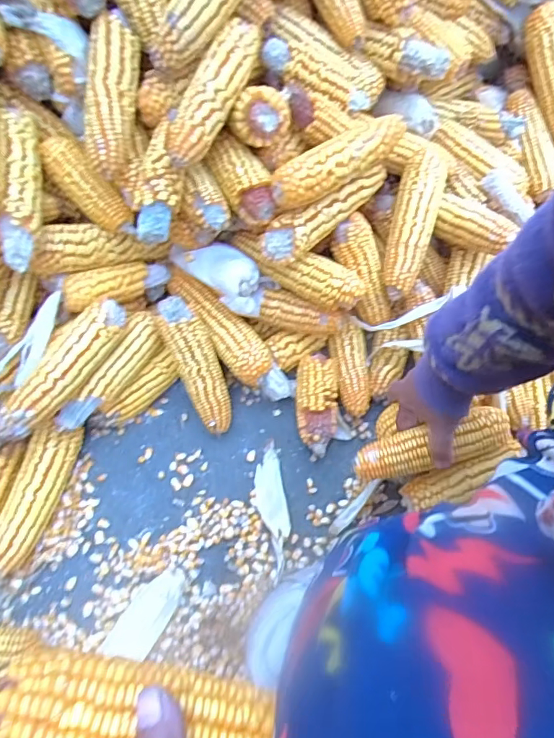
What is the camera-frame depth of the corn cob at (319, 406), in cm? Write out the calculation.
Opposite edges: (316, 354), (316, 456)
True size parallel to the image plane ≈ 12.6 cm
Size in the image = 456 − 354 = 102 px
Focal length ≈ 490 px
Depth = focal length × true size / size in the image = 490 × 12.6 / 102 = 60.5 cm
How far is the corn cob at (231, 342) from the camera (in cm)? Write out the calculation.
Opposite edges: (171, 266), (282, 399)
True size parallel to the image plane ≈ 21.1 cm
Size in the image = √((282 − 171)² + (399 − 266)²) = 173 px
Depth = focal length × true size / size in the image = 490 × 21.1 / 173 = 59.8 cm
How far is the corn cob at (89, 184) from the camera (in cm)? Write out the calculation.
Opposite edges: (44, 137), (121, 231)
True size parallel to the image plane ≈ 13.1 cm
Size in the image = √((121 − 44)² + (231 − 137)²) = 122 px
Depth = focal length × true size / size in the image = 490 × 13.1 / 122 = 52.6 cm
